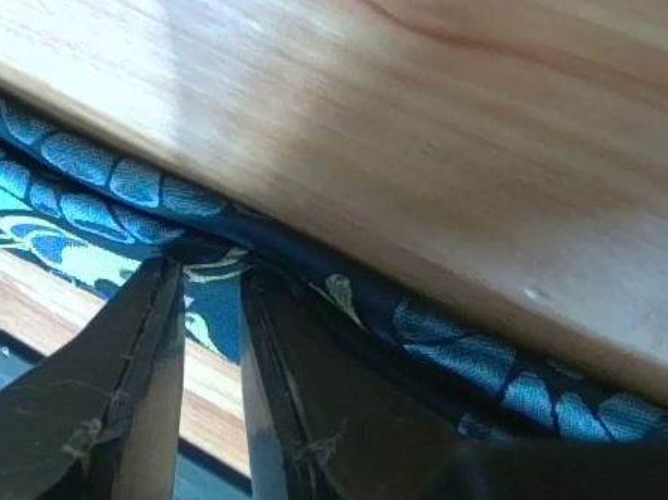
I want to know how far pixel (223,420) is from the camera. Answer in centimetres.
26.4

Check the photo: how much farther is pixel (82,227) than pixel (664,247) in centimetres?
5.6

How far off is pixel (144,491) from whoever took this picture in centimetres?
10.5

